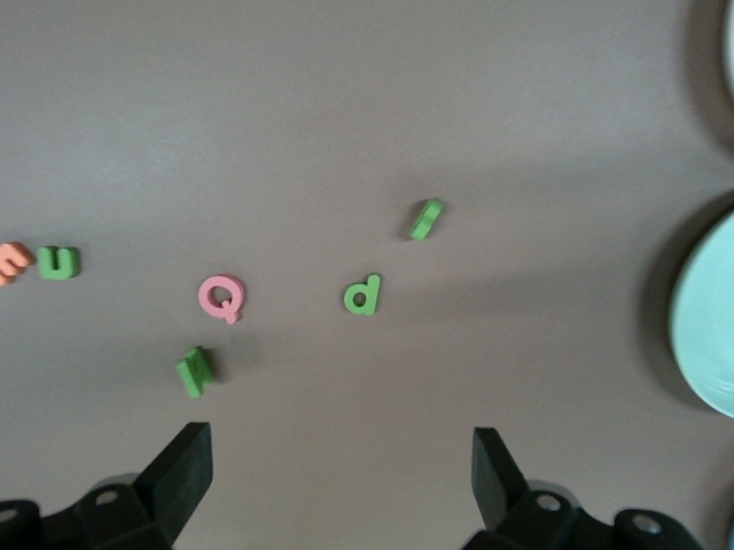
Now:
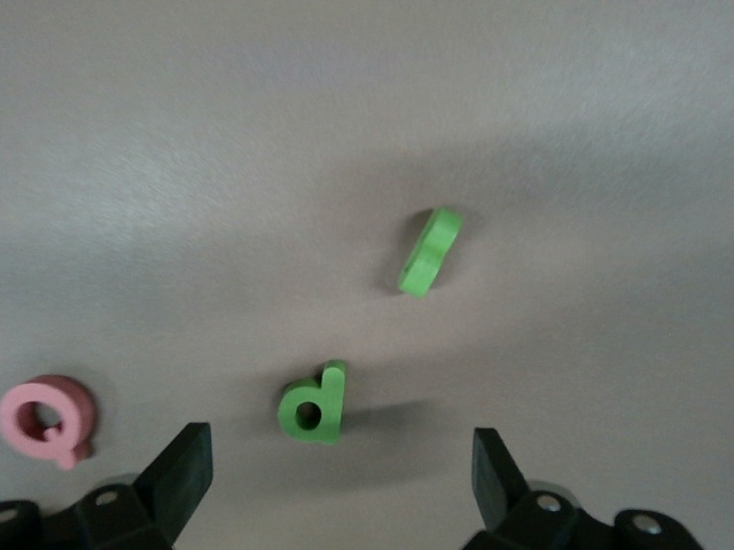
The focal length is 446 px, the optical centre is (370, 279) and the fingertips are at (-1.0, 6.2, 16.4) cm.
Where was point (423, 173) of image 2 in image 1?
[424, 181]
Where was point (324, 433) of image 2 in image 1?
[367, 309]
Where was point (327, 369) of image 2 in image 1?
[370, 276]
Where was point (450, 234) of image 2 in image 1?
[436, 212]
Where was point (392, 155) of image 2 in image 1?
[408, 170]
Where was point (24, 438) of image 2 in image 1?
[210, 305]
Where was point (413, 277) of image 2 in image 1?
[418, 231]
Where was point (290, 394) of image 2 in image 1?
[351, 288]
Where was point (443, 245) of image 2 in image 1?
[432, 217]
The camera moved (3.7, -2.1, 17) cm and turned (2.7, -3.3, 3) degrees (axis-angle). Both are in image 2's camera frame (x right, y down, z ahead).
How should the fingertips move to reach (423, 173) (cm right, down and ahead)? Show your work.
Match in image 1: (424, 181)
Lens distortion: small
Without the rotation = (424, 181) rotated by (-2.7, 3.3, -3) degrees = (445, 199)
Disparity in y = 199 - 173 = 26 px
Pixels from centre = 199 - 279 = -80 px
Depth = (focal length * move down - pixels from centre * move ahead) / disparity = (446 * (-2.1) - (-80) * 17) / 26 = (-936.6 - (-1360)) / 26 = 423.4 / 26 = 16.3 cm
Right of the camera = (x - centre x) * depth / focal length = (423 - 370) * 16.3 / 446 = 1.9 cm
Down from the camera = (y - centre y) * depth / focal length = (173 - 279) * 16.3 / 446 = -3.9 cm
From the fingertips = (right, down, depth) - fingertips = (1.9, -3.9, 16.3) - (-1.0, 6.2, 16.4) = (2.9, -10.1, -0.1) cm
Would the fingertips close on that exact spot? no
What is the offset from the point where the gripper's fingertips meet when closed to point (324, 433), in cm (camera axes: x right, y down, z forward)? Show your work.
Match in image 1: (367, 309)
Lens distortion: small
Without the rotation = (367, 309) rotated by (-2.7, 3.3, -3) degrees = (395, 330)
Disparity in y = 330 - 433 = -103 px
Pixels from centre = 330 - 279 = 51 px
Depth = (focal length * move down - pixels from centre * move ahead) / disparity = (446 * (-2.1) - 51 * 17) / (-103) = (-936.6 - 867) / (-103) = -1803.6 / (-103) = 17.5 cm
Right of the camera = (x - centre x) * depth / focal length = (324 - 370) * 17.5 / 446 = -1.8 cm
Down from the camera = (y - centre y) * depth / focal length = (433 - 279) * 17.5 / 446 = 6.0 cm
From the fingertips = (right, down, depth) - fingertips = (-1.8, 6.0, 17.5) - (-1.0, 6.2, 16.4) = (-0.8, -0.2, 1.1) cm
Would the fingertips close on that exact spot? maybe
